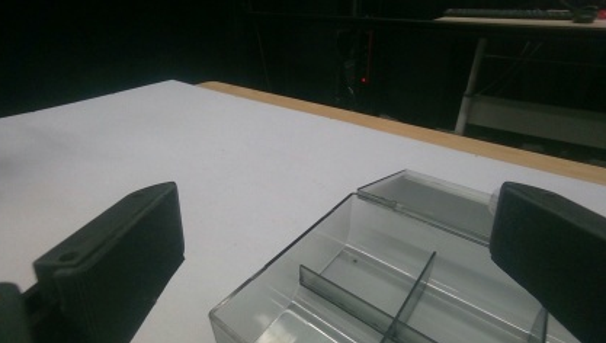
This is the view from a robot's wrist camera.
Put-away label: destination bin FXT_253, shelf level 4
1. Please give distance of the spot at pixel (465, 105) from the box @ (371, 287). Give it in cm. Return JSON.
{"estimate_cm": 170.0}
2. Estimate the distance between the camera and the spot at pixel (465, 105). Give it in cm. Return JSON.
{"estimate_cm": 164.3}
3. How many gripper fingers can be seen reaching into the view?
Two
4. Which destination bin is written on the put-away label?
FXT_253
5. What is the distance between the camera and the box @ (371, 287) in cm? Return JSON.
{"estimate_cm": 20.3}
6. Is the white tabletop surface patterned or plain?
The white surface looks plain, with no obvious pattern.
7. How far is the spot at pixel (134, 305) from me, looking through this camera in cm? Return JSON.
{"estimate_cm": 6.6}
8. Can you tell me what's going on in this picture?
Two dark gripper fingers are held over a white-topped table, with a clear, divided plastic box near the right one and a dark room behind.
